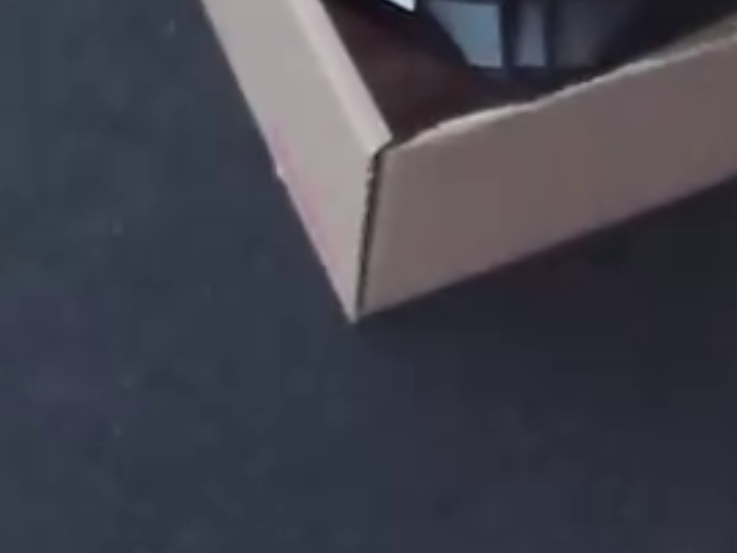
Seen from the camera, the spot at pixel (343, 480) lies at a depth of 37.3 centimetres.
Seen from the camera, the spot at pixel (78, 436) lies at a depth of 37.4 centimetres.
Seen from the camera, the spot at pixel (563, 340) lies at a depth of 39.4 centimetres.
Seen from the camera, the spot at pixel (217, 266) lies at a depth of 39.7 centimetres.
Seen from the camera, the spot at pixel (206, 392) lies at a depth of 38.2 centimetres.
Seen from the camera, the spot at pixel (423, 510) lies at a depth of 37.2 centimetres.
